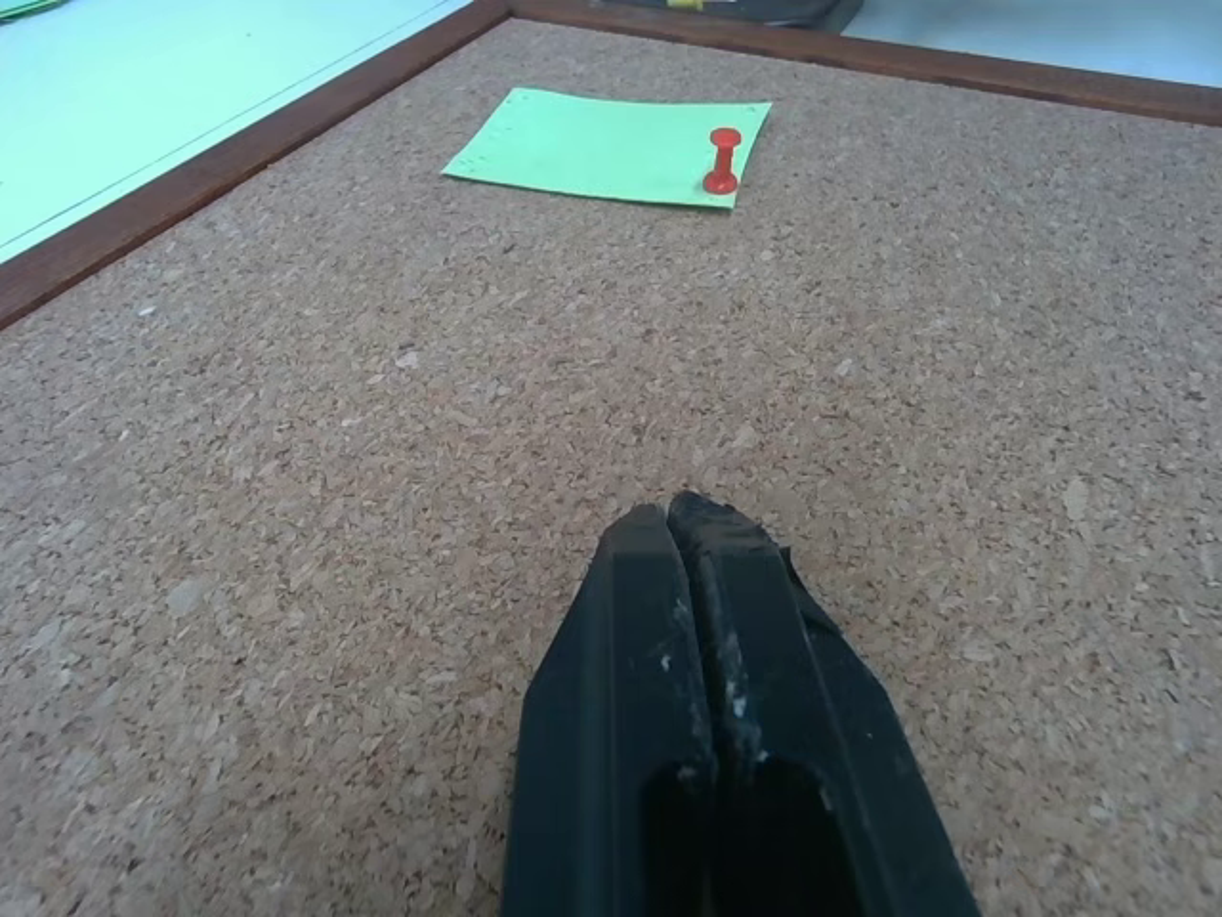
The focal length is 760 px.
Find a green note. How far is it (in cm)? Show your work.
Pixel: (611, 146)
Opposite edges: (470, 140), (748, 156)
Apparent size = sqrt((748 - 470)^2 + (156 - 140)^2) = 278 px
True size ≈ 7.1 cm
Distance = focal length * true size / apparent size = 760 * 7.1 / 278 = 19.4 cm
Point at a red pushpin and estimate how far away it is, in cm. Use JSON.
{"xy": [722, 161], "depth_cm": 17.1}
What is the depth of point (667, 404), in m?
0.128
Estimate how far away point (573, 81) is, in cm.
21.6
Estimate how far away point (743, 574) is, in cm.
7.7
